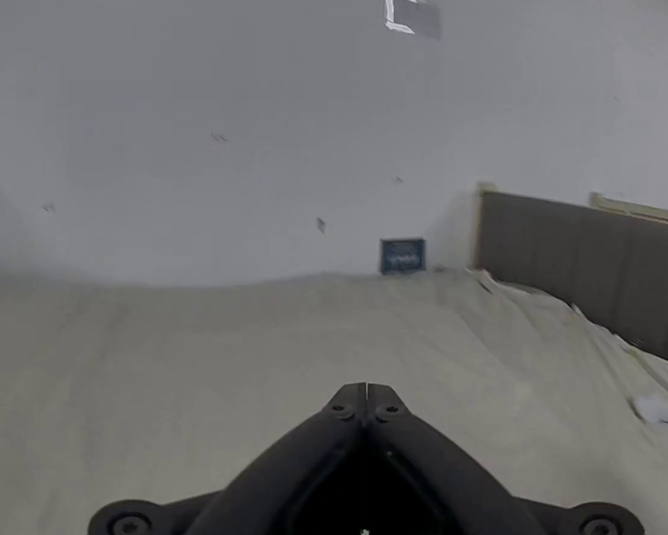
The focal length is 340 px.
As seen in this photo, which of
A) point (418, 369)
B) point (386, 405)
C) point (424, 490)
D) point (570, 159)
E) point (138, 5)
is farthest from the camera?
point (570, 159)

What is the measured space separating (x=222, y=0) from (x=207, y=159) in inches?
21.81

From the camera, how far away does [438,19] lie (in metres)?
1.048

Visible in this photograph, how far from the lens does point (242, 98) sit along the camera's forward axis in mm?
1003

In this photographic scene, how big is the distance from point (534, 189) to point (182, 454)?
1.581m

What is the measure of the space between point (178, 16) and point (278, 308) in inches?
39.33

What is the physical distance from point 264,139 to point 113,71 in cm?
59.3

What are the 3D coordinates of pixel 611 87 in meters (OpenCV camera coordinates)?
(1.546, -0.988, 1.316)

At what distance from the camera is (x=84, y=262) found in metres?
1.021

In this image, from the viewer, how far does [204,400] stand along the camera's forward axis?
0.528 m

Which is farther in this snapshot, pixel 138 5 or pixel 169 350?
pixel 138 5

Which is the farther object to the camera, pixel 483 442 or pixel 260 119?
pixel 260 119

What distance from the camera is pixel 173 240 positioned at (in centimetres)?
108.0

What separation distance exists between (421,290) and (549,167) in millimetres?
965

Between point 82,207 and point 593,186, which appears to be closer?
point 82,207

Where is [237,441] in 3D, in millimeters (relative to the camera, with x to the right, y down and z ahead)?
(-142, 251, 450)

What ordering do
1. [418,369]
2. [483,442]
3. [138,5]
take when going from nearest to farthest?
[483,442], [418,369], [138,5]

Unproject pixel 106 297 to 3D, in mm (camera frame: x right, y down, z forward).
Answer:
(-691, 103, 906)

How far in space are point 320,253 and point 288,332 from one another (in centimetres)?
47.6

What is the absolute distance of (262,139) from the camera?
1058 millimetres

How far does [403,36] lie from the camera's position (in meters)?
1.046

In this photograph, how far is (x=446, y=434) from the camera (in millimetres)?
460

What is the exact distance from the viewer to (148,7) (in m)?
0.825
